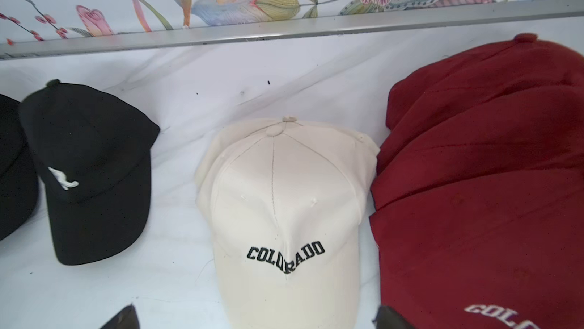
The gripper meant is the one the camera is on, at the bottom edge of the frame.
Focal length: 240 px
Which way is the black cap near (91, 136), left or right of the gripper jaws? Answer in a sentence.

From the hand's current position, the black cap near (91, 136) is to the left.

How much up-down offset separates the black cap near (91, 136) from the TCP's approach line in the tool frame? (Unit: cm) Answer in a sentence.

The gripper's vertical error to the black cap near (91, 136), expressed in its own frame, is 0.7 centimetres up.

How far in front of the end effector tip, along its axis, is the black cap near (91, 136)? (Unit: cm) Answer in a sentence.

Along the gripper's pointing direction, the black cap near (91, 136) lies ahead of the fingertips by 21.4 centimetres.

